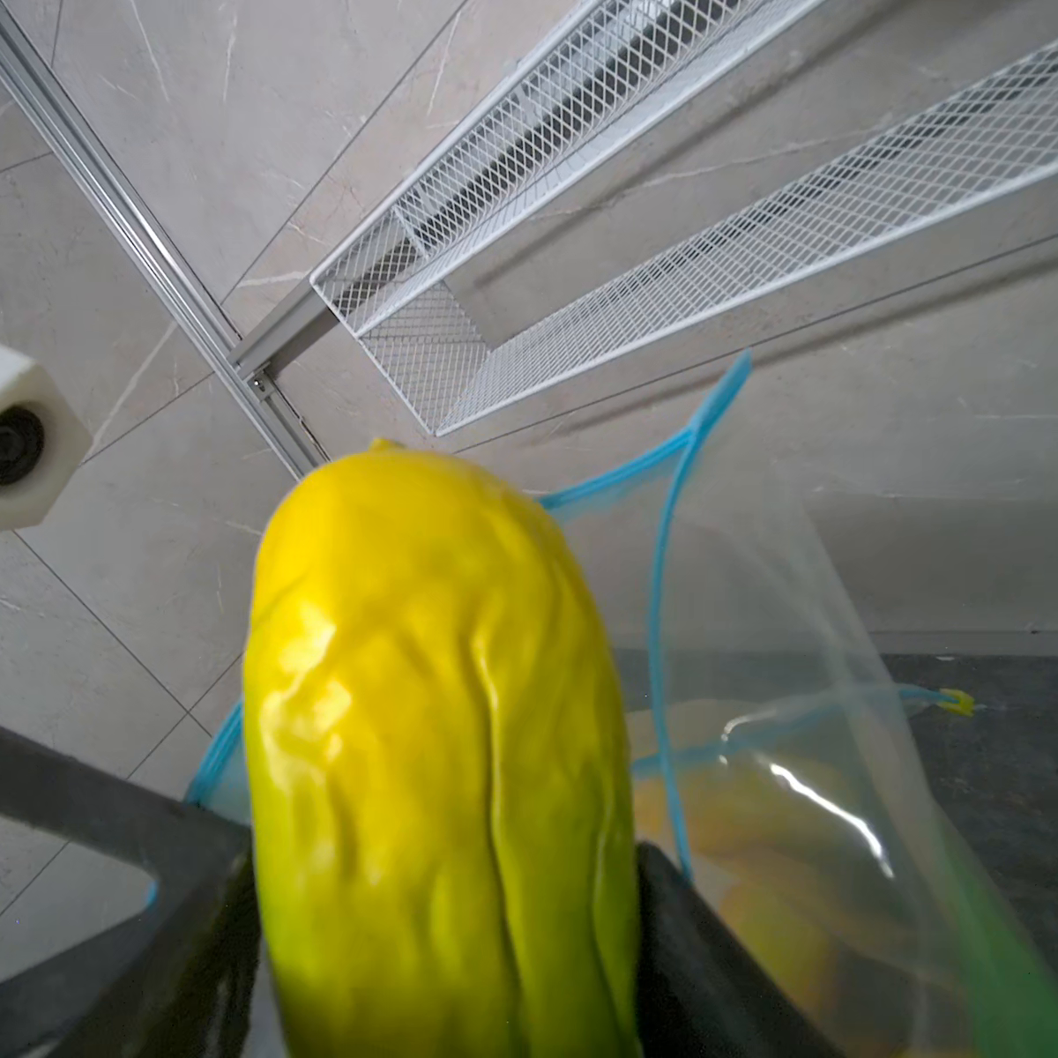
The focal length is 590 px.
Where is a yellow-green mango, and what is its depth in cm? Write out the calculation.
Location: (429, 686)
Edges: (249, 769), (627, 738)
Size in the image = sqrt((627 - 249)**2 + (769 - 738)**2) = 379 px
Real size ~ 4.9 cm
Depth = focal length * real size / size in the image = 590 * 4.9 / 379 = 7.6 cm
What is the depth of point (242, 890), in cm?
8.2
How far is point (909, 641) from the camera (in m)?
0.41
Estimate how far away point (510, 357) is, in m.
0.42
